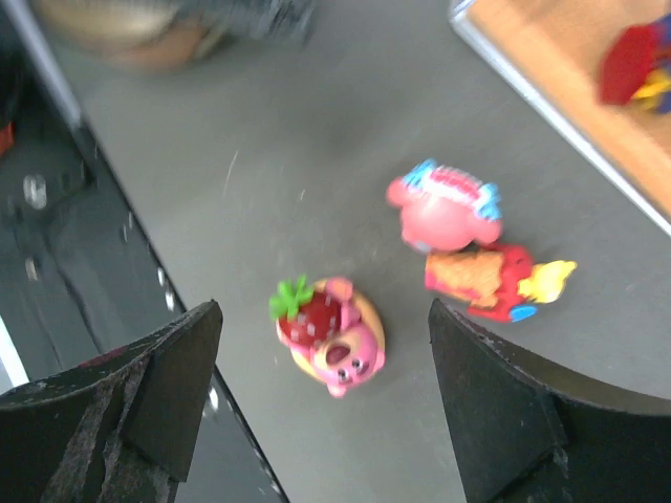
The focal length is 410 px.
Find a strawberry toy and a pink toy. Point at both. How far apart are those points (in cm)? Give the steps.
Strawberry toy: at (304, 311), depth ≈ 19.9 cm
Pink toy: at (451, 212), depth ≈ 19.2 cm
Offset across the image ≈ 8.4 cm
Depth offset = 19.9 − 19.2 = 0.7 cm
Distance = √(offset across the image² + depth offset²) = √(8.4² + 0.7²) = 8.4 cm
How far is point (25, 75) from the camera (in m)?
0.280
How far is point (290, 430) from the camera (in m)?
0.250
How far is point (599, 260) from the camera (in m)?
0.231
